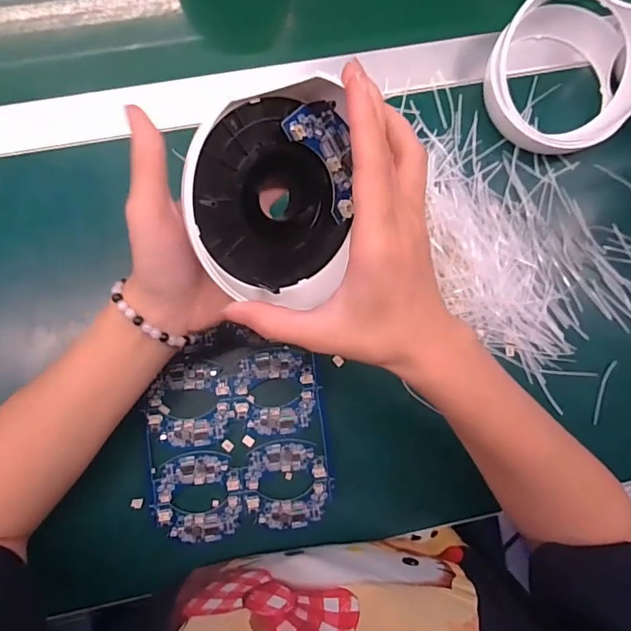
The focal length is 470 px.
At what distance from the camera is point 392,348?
23.4cm

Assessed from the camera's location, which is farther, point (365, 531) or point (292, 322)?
point (365, 531)

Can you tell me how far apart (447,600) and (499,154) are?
1.096 feet

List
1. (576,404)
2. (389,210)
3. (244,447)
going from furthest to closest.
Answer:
(576,404)
(244,447)
(389,210)

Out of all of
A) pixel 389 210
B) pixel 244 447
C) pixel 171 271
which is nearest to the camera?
pixel 389 210

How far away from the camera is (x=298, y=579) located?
0.892ft

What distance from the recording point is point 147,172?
0.22 metres

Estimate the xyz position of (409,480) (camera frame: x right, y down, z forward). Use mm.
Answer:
(73, 130, 371)

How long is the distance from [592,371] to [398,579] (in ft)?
0.79

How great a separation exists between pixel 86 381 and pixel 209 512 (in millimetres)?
148

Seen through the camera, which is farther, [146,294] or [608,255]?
[608,255]

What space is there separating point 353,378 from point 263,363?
73mm

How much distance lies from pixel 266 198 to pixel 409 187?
3.29 inches

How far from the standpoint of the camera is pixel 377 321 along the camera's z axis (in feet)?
0.75

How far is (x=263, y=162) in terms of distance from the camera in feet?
0.81

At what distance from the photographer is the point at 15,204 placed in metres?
0.36

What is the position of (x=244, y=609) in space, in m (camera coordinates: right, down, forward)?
(-0.038, 0.155, 0.240)

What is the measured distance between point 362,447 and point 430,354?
16.0 cm

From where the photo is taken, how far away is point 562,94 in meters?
0.44

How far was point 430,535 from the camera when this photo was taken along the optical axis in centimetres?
36.5

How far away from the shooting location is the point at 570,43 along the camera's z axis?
42.3 cm

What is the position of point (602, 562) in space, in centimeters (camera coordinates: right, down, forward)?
(16.6, 14.4, 28.1)

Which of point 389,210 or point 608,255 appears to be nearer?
point 389,210
